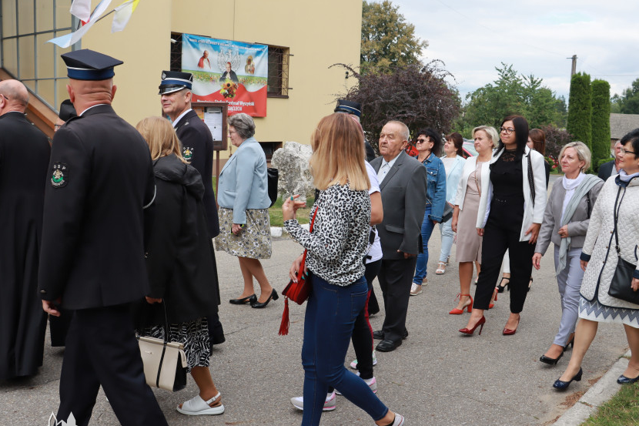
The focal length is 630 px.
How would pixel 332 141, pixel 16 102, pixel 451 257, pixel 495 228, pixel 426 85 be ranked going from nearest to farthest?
pixel 332 141, pixel 16 102, pixel 495 228, pixel 451 257, pixel 426 85

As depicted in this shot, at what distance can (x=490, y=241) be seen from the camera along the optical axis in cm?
600

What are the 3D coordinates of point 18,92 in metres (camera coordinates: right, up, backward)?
(-2.15, 0.86, -4.50)

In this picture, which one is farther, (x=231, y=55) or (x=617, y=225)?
(x=231, y=55)

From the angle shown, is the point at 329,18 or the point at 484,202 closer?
the point at 484,202

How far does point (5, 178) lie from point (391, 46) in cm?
4784

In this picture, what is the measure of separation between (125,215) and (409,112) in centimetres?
969

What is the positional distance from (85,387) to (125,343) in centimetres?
42

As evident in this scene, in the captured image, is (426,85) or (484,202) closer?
(484,202)

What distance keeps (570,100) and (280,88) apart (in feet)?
60.5

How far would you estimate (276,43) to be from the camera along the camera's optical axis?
1835 cm

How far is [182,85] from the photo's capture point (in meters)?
5.18

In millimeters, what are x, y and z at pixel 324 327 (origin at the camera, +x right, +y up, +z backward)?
(28, -637, -3492)

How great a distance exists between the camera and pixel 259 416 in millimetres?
4149

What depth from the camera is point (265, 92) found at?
18.2 m

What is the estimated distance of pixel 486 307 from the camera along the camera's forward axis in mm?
6000

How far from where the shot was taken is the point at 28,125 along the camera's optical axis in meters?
4.49

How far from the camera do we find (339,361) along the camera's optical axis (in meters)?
3.51

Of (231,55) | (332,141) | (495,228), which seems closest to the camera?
(332,141)

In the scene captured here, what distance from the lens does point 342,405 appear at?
14.5 ft

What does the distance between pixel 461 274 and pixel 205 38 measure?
38.3ft

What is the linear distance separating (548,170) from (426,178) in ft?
7.37

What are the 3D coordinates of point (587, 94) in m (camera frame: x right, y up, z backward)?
(13.22, 5.86, -30.67)
